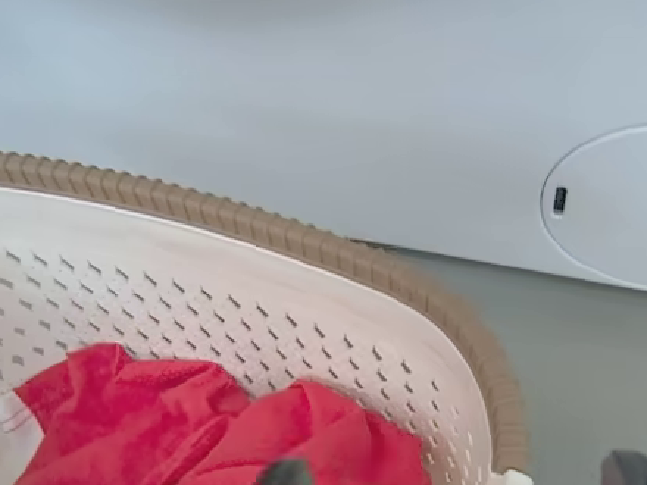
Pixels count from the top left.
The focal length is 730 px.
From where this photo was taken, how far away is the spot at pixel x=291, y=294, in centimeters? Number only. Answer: 27
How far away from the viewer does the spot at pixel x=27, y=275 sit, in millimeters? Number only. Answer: 329
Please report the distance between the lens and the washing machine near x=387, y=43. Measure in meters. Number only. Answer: 0.27
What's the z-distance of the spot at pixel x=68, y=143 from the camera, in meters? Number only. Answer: 0.41
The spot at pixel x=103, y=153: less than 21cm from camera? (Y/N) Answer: N
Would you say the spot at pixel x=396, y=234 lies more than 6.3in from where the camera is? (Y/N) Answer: Y
